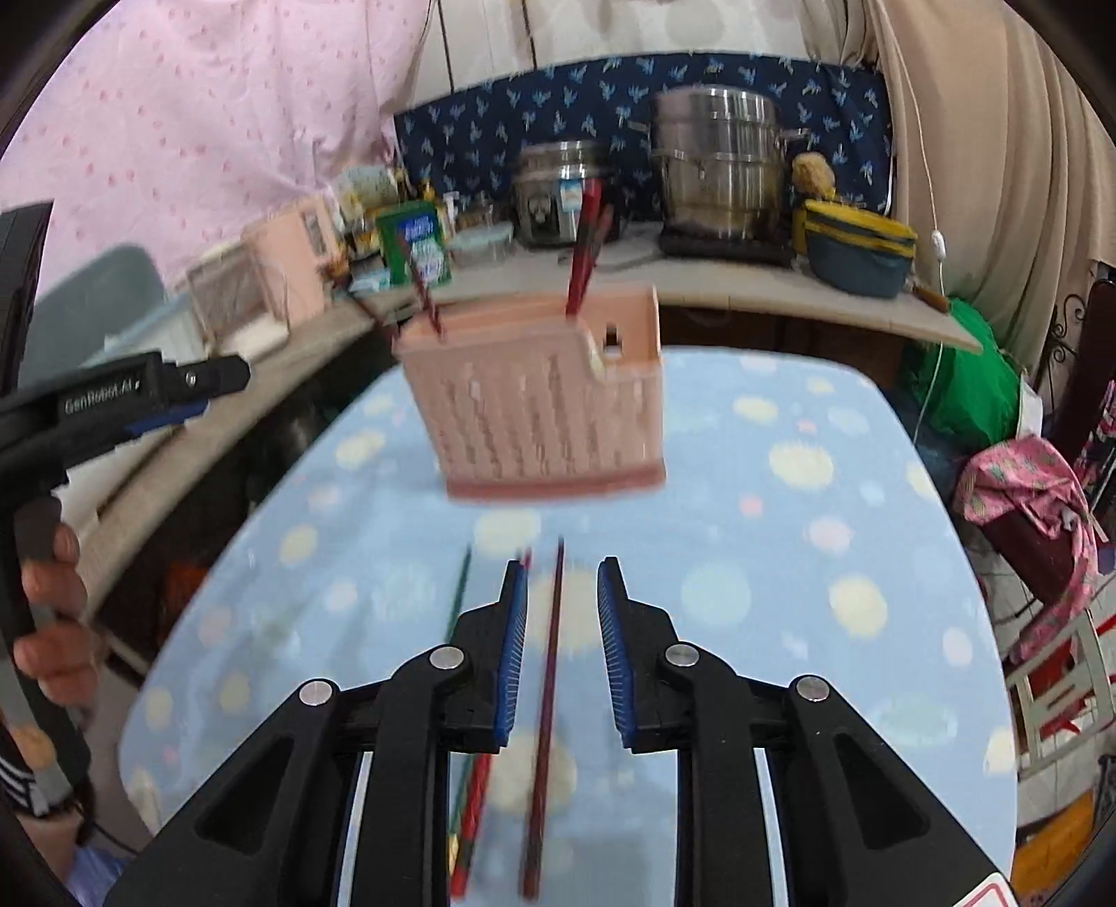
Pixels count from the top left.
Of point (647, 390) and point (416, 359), point (647, 390) is lower.
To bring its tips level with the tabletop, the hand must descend 5.2 in.
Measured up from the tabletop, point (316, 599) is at 0.0 in.
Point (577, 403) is 3.4 in above the tabletop.
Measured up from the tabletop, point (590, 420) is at 2.8 in.
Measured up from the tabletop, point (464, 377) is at 4.6 in.
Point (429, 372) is 4.8 in above the tabletop.
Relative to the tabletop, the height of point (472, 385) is 4.3 in.
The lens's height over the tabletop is 9.5 in.
